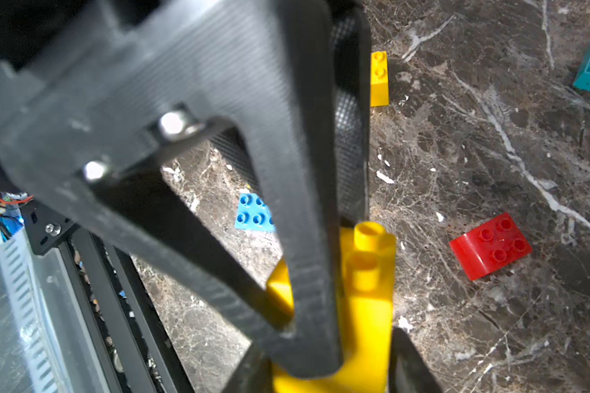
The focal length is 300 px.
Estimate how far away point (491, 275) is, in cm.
24.5
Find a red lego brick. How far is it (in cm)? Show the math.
Position in the image: (493, 245)
Edges: (460, 262), (520, 231)
Size in the image = sqrt((520 - 460)^2 + (262 - 231)^2) = 68 px
Physical size ≈ 5.0 cm
Distance from the camera = focal length * physical size / size in the image = 300 * 5.0 / 68 = 22.1 cm
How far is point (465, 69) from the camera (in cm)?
30.1
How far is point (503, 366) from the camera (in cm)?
22.7
